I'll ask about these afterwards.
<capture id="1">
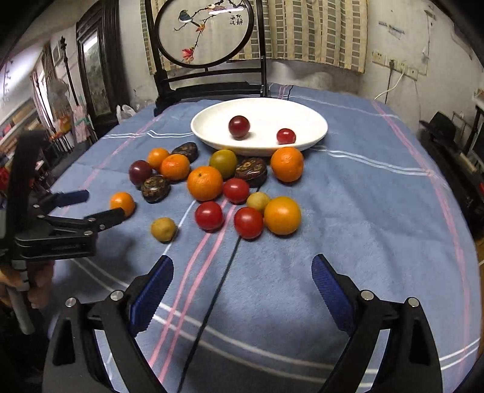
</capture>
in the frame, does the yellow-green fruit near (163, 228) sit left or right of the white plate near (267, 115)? left
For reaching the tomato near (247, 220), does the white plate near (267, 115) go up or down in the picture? down
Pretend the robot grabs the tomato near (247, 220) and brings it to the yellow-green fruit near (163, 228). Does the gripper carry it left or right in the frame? left
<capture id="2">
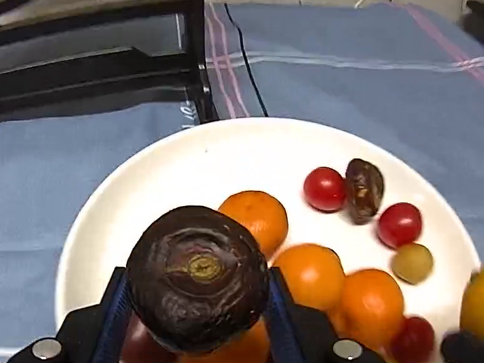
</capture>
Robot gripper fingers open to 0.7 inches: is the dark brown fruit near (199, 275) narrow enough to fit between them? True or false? False.
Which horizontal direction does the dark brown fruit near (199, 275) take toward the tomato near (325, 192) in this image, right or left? right
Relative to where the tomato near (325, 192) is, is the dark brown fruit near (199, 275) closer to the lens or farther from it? closer
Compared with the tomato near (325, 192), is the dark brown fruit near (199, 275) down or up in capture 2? down
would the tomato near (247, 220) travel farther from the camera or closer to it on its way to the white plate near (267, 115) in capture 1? farther
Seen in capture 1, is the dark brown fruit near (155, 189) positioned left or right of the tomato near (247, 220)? left
